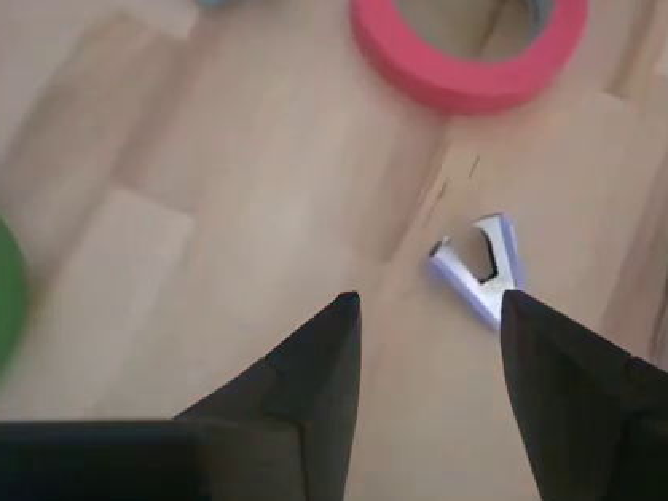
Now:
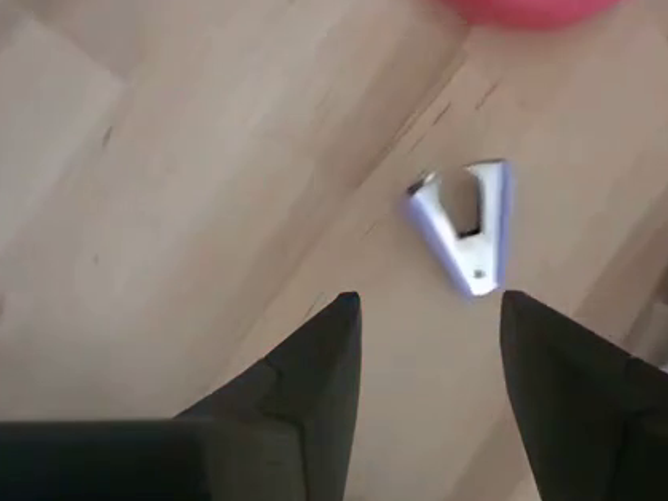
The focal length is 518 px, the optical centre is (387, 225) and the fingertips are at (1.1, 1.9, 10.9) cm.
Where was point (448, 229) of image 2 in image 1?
[470, 278]
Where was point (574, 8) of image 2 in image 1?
[524, 88]
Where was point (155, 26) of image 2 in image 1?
[210, 171]
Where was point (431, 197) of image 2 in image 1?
[449, 254]
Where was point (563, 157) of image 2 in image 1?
[550, 200]
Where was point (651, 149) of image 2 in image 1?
[622, 178]
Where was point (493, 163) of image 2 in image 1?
[493, 217]
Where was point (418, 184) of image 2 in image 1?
[436, 246]
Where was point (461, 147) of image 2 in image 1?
[464, 212]
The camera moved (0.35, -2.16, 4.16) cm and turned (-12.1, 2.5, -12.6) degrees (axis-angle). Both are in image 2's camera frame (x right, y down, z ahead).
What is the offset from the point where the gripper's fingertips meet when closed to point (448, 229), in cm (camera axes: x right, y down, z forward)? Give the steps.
Match in image 1: (470, 278)
Lens distortion: small
With the camera's turn undone = (470, 278) rotated by (12.1, -2.5, 12.6) degrees = (445, 183)
Parallax in y = 183 - 229 = -46 px
Pixels from centre = 183 - 225 = -42 px
Depth = (focal length * move down - pixels from centre * move ahead) / parallax = (518 * (-2.16) - (-42) * 4.16) / (-46) = (-1118.88 - (-174.72)) / (-46) = -944.16 / (-46) = 20.5 cm
Right of the camera = (x - centre x) * depth / focal length = (448 - 387) * 20.5 / 518 = 2.4 cm
Down from the camera = (y - centre y) * depth / focal length = (229 - 225) * 20.5 / 518 = 0.2 cm
From the fingertips = (right, down, depth) - fingertips = (2.4, 0.2, 20.5) - (1.1, 1.9, 10.9) = (1.3, -1.7, 9.6) cm
Would closing now pinch that exact spot? no
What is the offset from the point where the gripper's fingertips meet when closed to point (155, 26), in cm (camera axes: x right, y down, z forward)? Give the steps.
Match in image 1: (210, 171)
Lens distortion: small
With the camera's turn undone = (210, 171) rotated by (12.1, -2.5, 12.6) degrees = (204, 12)
Parallax in x = 204 - 155 = 49 px
Pixels from centre = 204 - 387 = -183 px
Depth = (focal length * move right - pixels from centre * move ahead) / parallax = (518 * 0.35 - (-183) * 4.16) / 49 = (181.3 - (-761.28)) / 49 = 942.58 / 49 = 19.2 cm
Right of the camera ≈ -8.7 cm
Down from the camera ≈ -7.5 cm
From the fingertips = (right, down, depth) - fingertips = (-8.7, -7.5, 19.2) - (1.1, 1.9, 10.9) = (-9.8, -9.4, 8.3) cm
Would closing now pinch that exact spot? no
